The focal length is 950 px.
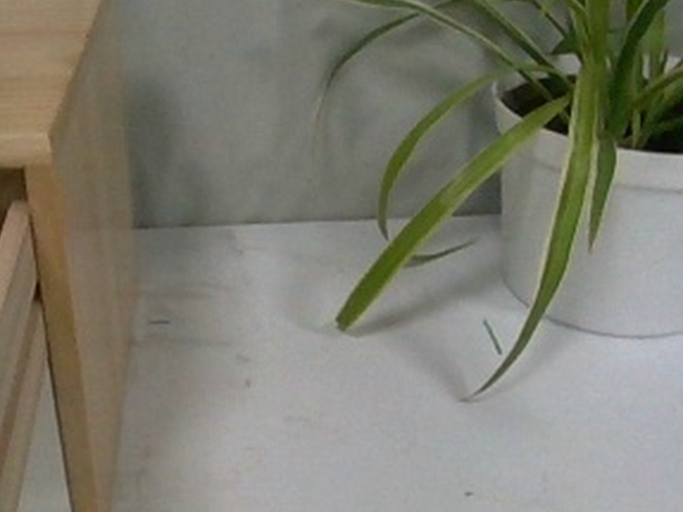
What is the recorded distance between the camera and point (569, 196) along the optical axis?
1.692ft

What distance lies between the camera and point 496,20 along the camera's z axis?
621 millimetres

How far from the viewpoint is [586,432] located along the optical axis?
1.732ft

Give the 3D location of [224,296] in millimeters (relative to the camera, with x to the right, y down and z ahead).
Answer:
(-79, 27, 630)

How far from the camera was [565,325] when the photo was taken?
61.5 centimetres

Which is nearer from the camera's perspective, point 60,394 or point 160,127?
point 60,394

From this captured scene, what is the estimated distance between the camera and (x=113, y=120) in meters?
0.514

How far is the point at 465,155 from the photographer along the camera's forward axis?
0.693 m

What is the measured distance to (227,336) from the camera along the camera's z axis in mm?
591

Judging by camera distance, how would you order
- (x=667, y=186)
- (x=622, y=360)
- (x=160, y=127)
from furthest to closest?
(x=160, y=127), (x=622, y=360), (x=667, y=186)

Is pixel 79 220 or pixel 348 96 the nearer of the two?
pixel 79 220

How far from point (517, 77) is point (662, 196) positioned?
0.410ft

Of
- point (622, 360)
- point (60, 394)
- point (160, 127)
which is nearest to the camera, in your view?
point (60, 394)

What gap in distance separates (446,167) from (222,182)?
0.530 ft

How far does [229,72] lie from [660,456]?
35.9 centimetres

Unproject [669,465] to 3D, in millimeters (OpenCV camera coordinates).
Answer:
(168, 108, 507)

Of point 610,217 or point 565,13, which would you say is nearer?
point 610,217

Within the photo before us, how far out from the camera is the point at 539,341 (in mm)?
600

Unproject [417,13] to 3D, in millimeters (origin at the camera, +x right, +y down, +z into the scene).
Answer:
(46, -152, 608)

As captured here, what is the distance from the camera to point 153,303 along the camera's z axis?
621 mm

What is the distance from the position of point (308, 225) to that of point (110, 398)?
0.288 m

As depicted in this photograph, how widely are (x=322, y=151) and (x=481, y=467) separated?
0.914ft

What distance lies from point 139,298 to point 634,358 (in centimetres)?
31.2
